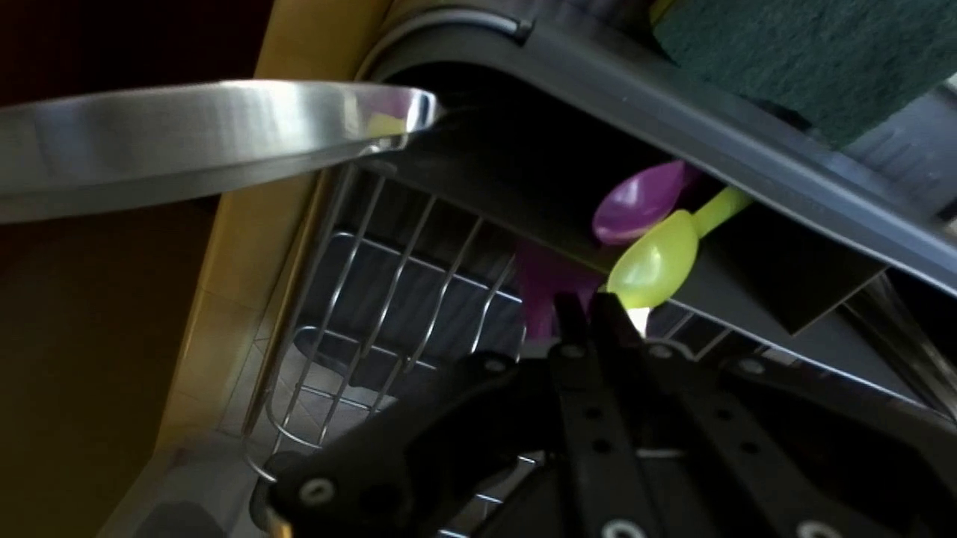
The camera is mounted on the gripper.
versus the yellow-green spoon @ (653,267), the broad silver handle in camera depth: closer
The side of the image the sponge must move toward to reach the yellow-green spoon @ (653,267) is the left.
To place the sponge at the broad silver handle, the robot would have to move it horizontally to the left in the image.
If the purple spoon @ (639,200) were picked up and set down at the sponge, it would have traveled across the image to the right.
